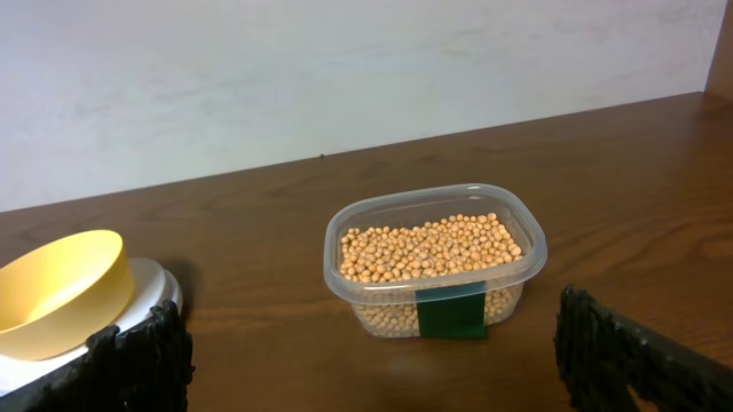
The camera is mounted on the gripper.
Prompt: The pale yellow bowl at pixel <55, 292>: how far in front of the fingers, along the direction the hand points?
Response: 0.197 metres

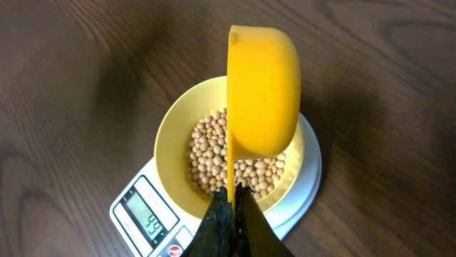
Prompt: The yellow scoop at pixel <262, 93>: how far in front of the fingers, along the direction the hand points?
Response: 0.017 metres

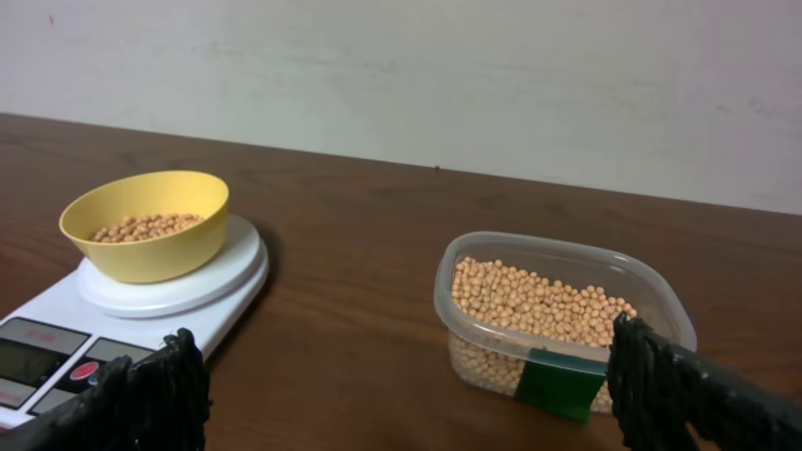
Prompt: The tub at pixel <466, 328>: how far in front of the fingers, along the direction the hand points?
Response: 0.125 metres

